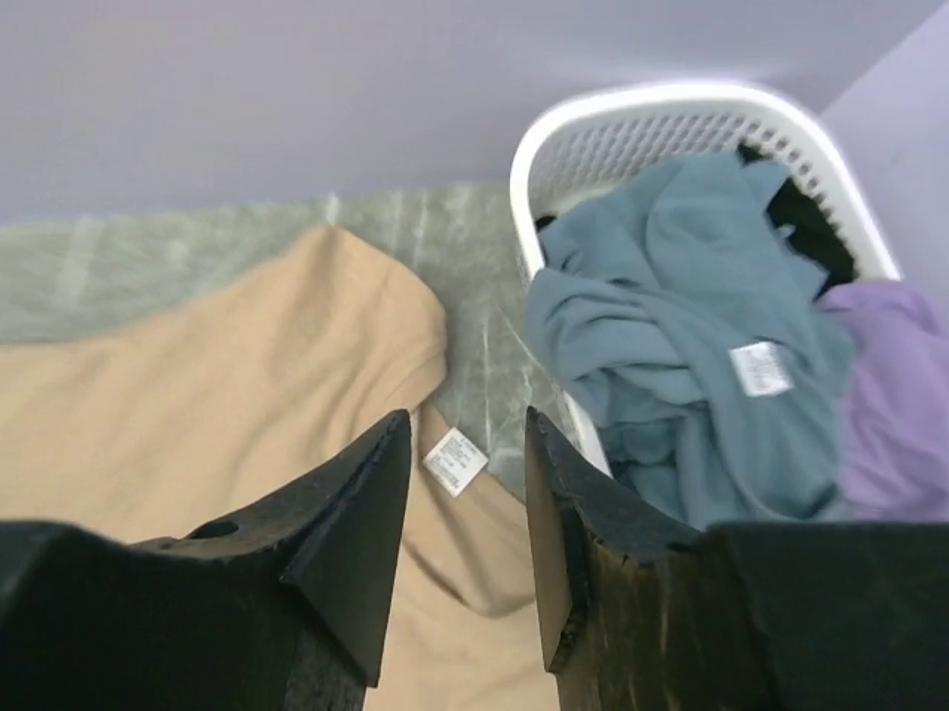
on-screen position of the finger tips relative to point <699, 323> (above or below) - below
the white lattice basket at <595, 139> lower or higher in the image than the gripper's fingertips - higher
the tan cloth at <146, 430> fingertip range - 0.27 m
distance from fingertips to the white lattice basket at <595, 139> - 0.29 m
